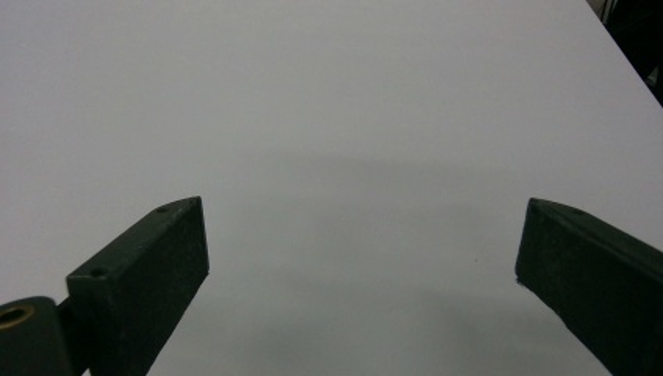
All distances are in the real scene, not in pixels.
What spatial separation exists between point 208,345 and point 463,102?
0.168m

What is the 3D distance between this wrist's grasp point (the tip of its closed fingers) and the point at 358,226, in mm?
29

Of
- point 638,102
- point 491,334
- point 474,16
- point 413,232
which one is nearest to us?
point 491,334

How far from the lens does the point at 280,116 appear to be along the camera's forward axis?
18.4 cm

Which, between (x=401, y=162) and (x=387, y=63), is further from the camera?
(x=387, y=63)

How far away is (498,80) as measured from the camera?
199 millimetres

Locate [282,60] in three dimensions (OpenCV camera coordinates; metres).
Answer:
(-0.032, -0.083, 0.221)

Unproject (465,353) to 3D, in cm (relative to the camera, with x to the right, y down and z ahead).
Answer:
(4.3, 5.3, 10.9)

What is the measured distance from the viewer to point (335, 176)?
0.157 meters

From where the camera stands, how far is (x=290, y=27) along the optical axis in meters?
0.248

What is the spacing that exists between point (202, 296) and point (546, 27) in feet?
0.894

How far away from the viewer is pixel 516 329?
4.43 inches

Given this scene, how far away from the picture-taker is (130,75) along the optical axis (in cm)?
21.5

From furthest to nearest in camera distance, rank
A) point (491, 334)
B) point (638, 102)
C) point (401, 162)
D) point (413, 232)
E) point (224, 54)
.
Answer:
1. point (224, 54)
2. point (638, 102)
3. point (401, 162)
4. point (413, 232)
5. point (491, 334)

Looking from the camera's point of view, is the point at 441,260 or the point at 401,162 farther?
the point at 401,162

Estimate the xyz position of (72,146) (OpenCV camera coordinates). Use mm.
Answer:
(-134, -21, 175)

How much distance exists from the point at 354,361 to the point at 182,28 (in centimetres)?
25.6

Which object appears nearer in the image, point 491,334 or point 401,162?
point 491,334

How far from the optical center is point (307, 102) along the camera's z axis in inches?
7.54

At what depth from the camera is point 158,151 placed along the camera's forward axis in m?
0.170

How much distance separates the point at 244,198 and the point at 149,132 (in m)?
0.074

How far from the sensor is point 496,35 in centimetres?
23.1

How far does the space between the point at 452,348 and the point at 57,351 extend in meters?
0.104

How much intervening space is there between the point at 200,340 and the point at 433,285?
8.3cm

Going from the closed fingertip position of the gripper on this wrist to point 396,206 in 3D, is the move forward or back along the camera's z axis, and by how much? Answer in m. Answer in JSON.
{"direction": "forward", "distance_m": 0.033}

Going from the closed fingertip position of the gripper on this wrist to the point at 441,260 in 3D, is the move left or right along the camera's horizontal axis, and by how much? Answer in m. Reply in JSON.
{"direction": "right", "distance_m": 0.033}

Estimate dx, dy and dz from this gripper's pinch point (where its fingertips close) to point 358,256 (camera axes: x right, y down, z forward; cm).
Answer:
(0.2, 2.0, 1.9)
